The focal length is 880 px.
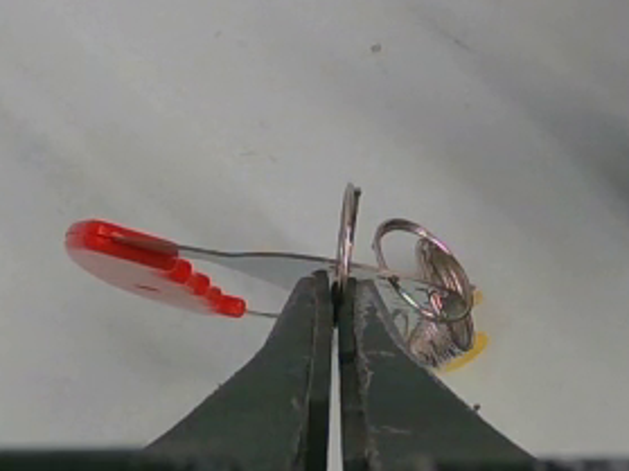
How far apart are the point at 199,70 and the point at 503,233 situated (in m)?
0.14

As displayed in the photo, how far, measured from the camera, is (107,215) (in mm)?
360

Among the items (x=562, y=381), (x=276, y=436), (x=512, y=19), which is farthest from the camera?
(x=512, y=19)

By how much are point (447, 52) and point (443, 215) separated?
7.2cm

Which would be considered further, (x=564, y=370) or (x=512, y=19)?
(x=512, y=19)

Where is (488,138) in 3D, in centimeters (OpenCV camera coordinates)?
(7.3, -4.1, 36.6)

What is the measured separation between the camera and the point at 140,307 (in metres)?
0.35

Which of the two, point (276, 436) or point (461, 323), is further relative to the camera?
point (461, 323)

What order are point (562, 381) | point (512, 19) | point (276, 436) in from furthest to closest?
point (512, 19) → point (562, 381) → point (276, 436)

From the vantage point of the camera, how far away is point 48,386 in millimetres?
346

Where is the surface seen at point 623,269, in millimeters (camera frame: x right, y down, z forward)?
(126, 14, 354)

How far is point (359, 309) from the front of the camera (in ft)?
0.42

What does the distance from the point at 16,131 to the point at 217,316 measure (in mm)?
115

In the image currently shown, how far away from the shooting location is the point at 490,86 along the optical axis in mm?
370

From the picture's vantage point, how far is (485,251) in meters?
0.36

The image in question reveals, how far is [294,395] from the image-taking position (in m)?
0.10

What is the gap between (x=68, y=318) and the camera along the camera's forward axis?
1.153 ft

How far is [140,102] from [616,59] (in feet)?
0.67

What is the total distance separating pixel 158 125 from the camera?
1.207 ft

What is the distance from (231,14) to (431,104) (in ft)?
0.31

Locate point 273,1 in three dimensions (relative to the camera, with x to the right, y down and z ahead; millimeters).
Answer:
(-17, -102, 379)

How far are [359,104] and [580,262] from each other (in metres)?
0.11
